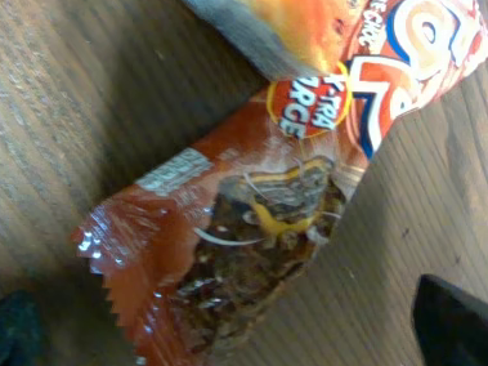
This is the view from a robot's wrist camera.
Across and up/down, how far is the packet at (198, 241) from where the TCP is pointing? Tell me briefly.
Answer:
I'd say 0.2 cm left and 2.0 cm up.
